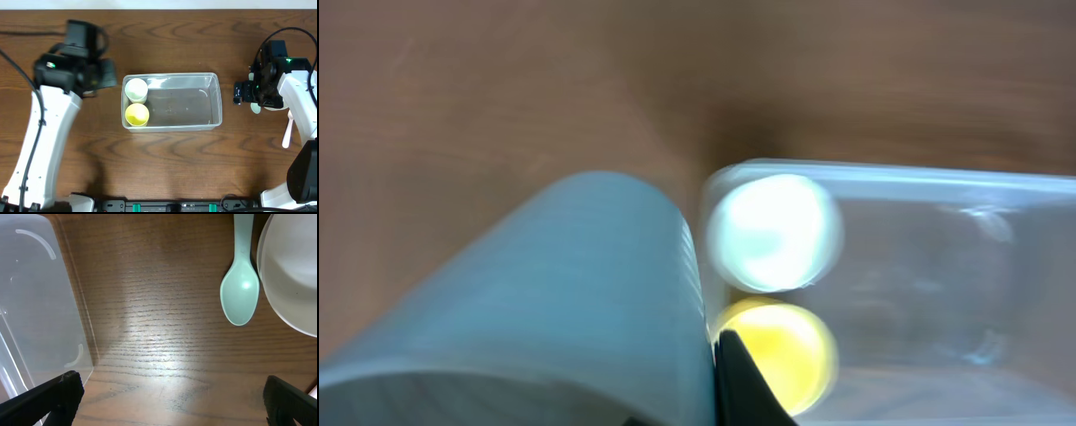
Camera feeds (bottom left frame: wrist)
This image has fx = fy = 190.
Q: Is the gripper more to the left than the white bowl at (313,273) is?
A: Yep
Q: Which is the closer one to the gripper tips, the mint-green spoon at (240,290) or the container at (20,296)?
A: The mint-green spoon
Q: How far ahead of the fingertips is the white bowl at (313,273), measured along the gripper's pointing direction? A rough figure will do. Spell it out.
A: Nine centimetres
